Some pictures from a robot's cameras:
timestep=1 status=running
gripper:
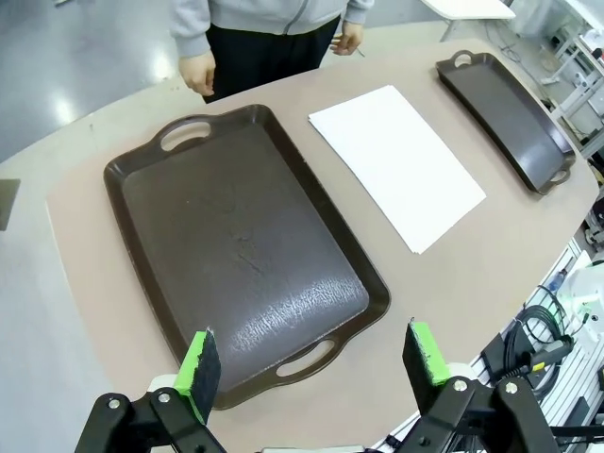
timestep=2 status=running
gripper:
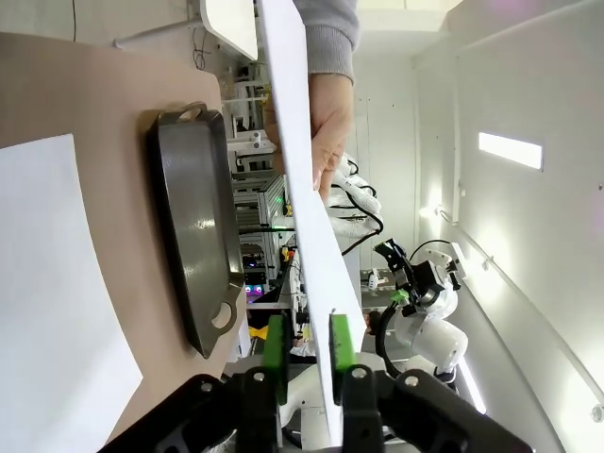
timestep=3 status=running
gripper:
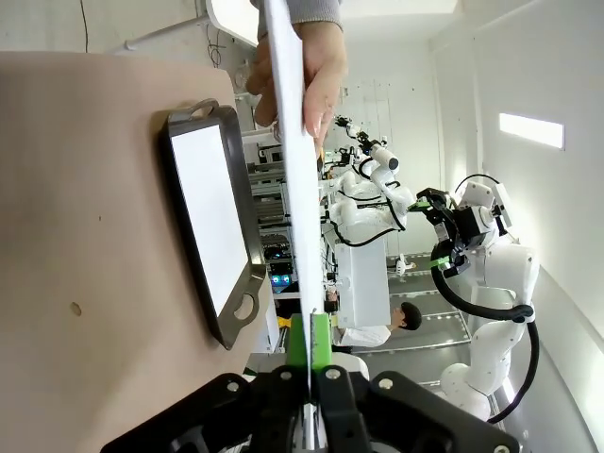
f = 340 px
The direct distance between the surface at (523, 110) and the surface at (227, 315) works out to 300.7 cm.
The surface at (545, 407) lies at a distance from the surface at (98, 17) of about 423.9 cm.
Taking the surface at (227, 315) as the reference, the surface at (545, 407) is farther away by 157.1 cm.
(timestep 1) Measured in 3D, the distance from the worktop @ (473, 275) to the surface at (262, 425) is 40.3 cm.
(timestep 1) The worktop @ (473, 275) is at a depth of 52.0 cm.
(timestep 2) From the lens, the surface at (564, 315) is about 183.7 cm away.
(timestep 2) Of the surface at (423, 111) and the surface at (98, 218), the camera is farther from the surface at (423, 111).
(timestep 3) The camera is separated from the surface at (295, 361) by 11.1 cm.
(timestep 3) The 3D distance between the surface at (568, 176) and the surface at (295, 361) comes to 269.0 cm.
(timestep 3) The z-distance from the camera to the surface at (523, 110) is 241.2 cm.
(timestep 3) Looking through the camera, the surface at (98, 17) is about 124.4 cm away.
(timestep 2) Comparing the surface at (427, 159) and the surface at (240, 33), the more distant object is the surface at (427, 159).
